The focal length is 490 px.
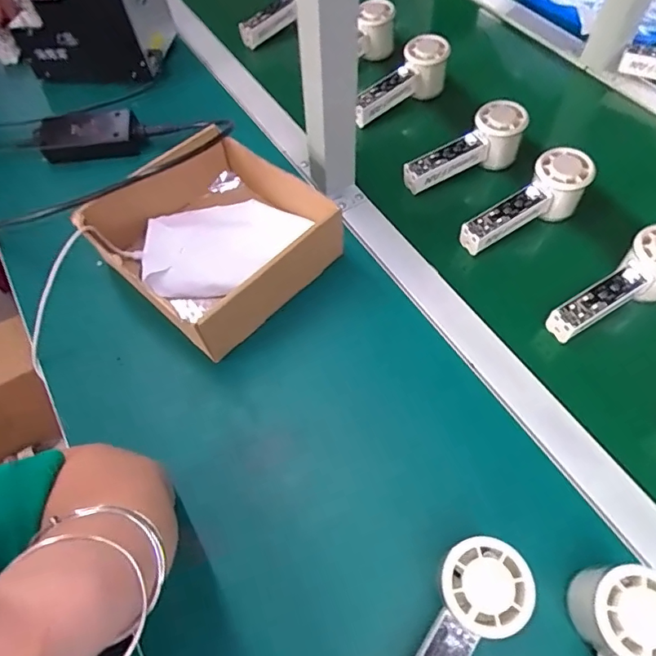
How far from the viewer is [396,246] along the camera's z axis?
0.555 metres

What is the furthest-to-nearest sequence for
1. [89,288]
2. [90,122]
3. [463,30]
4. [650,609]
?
[463,30]
[90,122]
[89,288]
[650,609]

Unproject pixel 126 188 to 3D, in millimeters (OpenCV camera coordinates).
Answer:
(-198, -137, 479)

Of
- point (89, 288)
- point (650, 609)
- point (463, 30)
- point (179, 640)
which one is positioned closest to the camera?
point (650, 609)

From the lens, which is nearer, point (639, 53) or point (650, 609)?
point (650, 609)

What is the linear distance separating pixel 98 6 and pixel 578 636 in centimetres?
80.4

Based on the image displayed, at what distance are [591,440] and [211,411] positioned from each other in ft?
1.100

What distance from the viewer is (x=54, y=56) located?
671mm

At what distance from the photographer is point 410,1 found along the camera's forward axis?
37.06 inches

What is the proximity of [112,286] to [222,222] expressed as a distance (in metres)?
0.139

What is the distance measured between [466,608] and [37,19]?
78.8 cm

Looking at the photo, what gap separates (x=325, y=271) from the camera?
510 mm

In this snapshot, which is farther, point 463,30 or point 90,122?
point 463,30

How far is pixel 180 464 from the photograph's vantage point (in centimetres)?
44.5

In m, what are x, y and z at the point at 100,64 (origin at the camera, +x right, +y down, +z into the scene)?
(-0.312, -0.361, 0.672)

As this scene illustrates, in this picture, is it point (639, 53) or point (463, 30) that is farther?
point (463, 30)

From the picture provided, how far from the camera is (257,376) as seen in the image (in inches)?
18.11

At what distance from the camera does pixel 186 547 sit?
387mm

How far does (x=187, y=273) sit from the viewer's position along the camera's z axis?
502 millimetres

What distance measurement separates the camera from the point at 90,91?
699mm

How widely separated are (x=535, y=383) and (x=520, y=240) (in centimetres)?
18.7

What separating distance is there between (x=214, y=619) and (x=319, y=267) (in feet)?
1.052

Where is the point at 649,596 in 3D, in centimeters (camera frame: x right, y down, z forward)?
(20.3, 16.9, 30.8)
